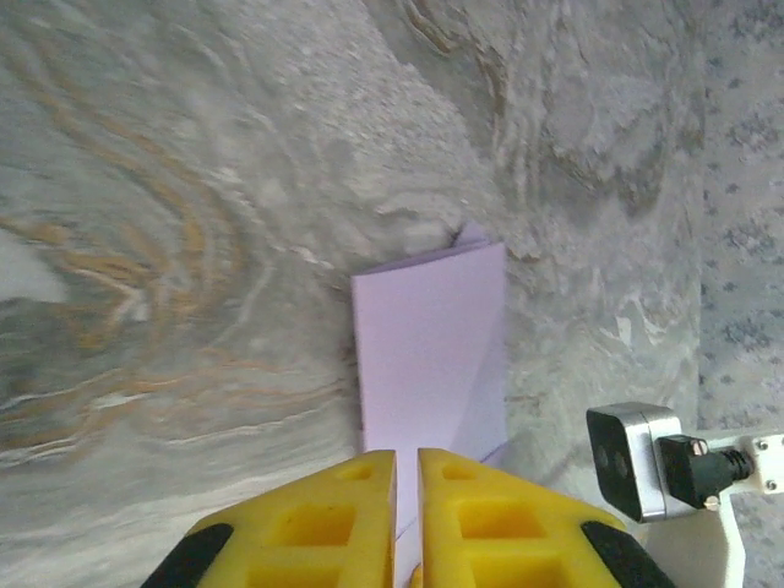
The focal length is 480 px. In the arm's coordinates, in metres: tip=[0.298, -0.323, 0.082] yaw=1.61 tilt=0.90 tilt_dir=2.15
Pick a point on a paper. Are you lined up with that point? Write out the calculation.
Paper: at (429, 311)
Where the gripper would land, going straight down: (236, 412)
Error right in the picture ≈ 0.081 m
Error up in the picture ≈ 0.025 m
Picture right, in the arm's axes = (cos(yaw), sin(yaw)) = (cos(1.61), sin(1.61)) = (-0.039, 0.999)
Picture up, in the arm's axes = (-sin(yaw), cos(yaw)) = (-0.999, -0.039)
Move = error right · picture right + error up · picture up = 0.081 · (-0.039, 0.999) + 0.025 · (-0.999, -0.039) = (-0.028, 0.080) m
New position = tip + move = (0.298, -0.323) + (-0.028, 0.080) = (0.270, -0.243) m
Distance to move = √((-0.028)² + 0.080²) = 0.085 m
Lined up (within 0.02 m)? 0.085 ≥ 0.02, so no
